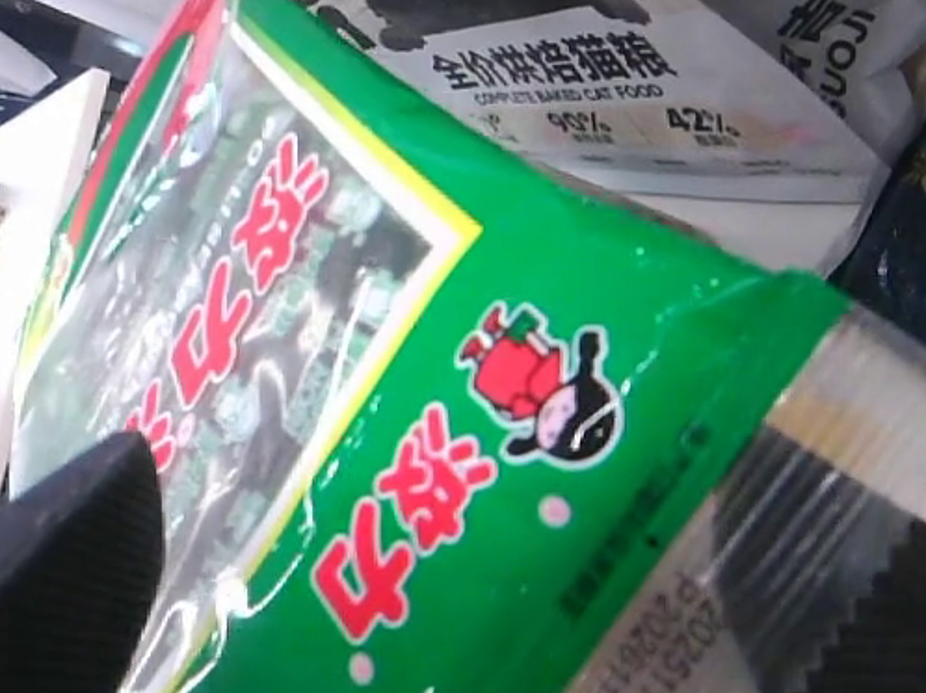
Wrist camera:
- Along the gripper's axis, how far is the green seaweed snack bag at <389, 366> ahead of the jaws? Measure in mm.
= 13
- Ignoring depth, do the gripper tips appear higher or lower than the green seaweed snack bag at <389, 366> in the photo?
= Lower
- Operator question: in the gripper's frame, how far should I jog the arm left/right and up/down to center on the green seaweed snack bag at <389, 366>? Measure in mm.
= left by 6 / up by 20
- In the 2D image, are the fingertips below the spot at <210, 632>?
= Nope
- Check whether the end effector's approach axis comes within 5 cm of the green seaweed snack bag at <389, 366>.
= Yep
